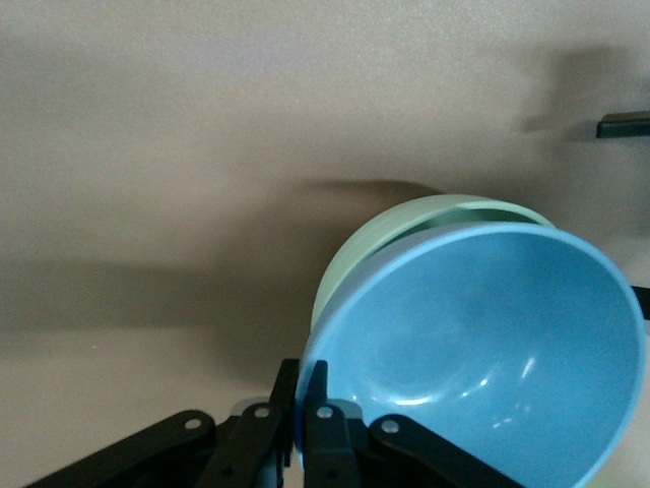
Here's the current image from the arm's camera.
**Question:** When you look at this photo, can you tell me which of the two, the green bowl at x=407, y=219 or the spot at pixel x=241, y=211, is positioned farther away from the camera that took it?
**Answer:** The spot at pixel x=241, y=211.

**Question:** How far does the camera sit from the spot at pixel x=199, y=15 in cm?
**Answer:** Approximately 15.1 cm.

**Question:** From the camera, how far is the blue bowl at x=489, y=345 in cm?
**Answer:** Approximately 18.5 cm.

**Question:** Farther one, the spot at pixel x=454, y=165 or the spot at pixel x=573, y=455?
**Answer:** The spot at pixel x=454, y=165.

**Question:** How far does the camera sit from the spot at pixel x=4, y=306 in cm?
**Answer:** Approximately 18.5 cm.

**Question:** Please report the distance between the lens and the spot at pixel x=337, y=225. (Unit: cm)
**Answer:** Approximately 20.5 cm.

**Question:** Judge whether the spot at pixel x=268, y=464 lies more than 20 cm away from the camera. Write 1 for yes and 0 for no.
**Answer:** 0

